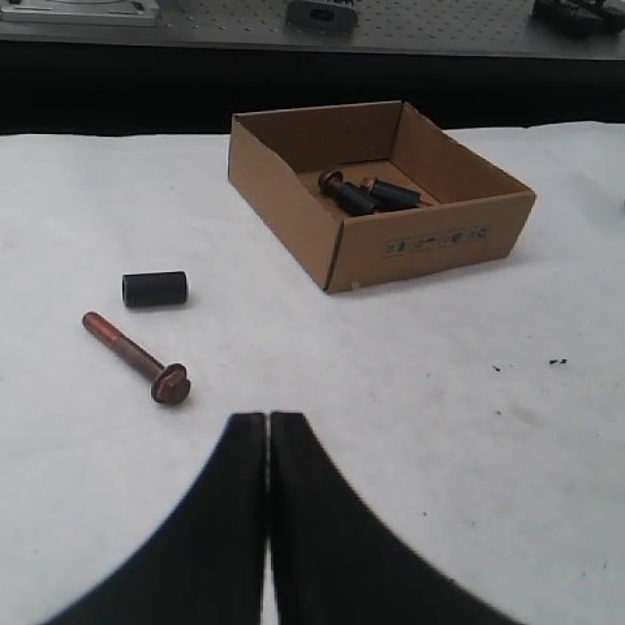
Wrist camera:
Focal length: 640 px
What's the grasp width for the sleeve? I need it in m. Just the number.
0.018

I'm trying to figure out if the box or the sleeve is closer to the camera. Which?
sleeve

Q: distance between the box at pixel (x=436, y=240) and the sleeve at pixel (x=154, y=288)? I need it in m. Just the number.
0.175

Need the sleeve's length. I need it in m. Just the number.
0.034

